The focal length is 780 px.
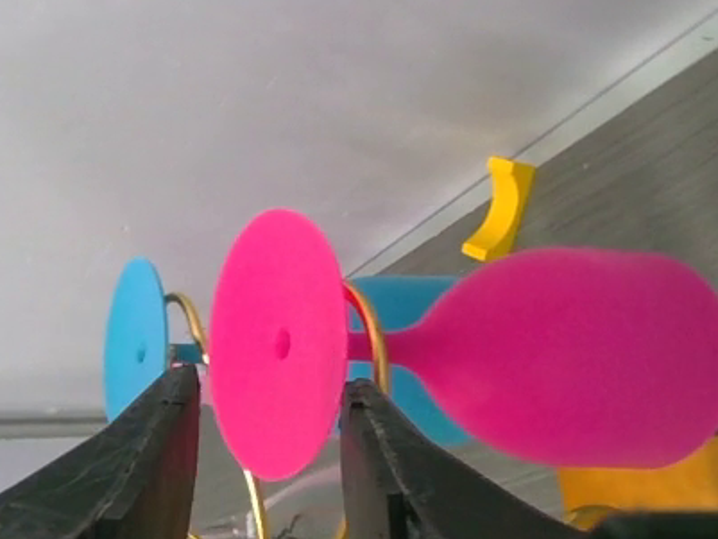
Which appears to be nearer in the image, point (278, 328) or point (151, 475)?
point (151, 475)

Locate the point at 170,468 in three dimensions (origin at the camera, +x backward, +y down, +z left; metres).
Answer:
(-0.111, 0.029, 0.028)

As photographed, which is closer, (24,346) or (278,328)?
(278,328)

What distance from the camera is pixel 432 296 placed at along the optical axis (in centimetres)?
35.2

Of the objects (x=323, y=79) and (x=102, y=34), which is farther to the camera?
(x=323, y=79)

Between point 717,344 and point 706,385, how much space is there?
0.051ft

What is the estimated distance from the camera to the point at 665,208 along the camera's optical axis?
50.5 cm

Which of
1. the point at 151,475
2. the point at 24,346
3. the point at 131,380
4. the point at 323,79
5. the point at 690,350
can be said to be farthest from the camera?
the point at 24,346

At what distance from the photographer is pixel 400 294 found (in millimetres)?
351

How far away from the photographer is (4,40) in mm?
392

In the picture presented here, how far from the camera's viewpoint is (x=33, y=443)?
95.2 centimetres

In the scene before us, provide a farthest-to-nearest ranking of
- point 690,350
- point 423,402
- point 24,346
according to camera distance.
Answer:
point 24,346
point 423,402
point 690,350

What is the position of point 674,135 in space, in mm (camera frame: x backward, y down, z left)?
(-507, -84, -195)

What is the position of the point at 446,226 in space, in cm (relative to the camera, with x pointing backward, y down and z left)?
(-65.6, -3.5, -7.1)

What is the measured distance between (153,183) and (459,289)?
33.9cm

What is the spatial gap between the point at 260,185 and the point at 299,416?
39.4cm

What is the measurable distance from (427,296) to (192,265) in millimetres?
366

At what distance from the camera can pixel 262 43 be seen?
44.0 cm

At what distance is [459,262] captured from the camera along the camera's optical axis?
638 mm

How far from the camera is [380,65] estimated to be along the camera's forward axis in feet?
1.58

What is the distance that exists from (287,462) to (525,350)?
91mm

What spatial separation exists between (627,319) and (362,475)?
0.587 ft

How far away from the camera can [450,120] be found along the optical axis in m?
0.56
